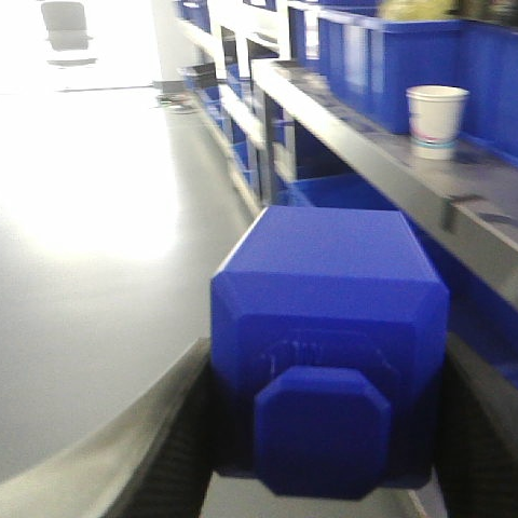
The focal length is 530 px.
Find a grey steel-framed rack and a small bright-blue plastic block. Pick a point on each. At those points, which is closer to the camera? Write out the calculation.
Grey steel-framed rack: pixel (516, 271), depth ≈ 50.0 cm
Small bright-blue plastic block: pixel (327, 312), depth ≈ 10.4 cm
Depths: 10.4 < 50.0
Closer to the camera: small bright-blue plastic block
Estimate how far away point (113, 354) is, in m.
1.774
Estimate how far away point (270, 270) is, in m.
0.111
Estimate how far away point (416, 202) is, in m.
0.676
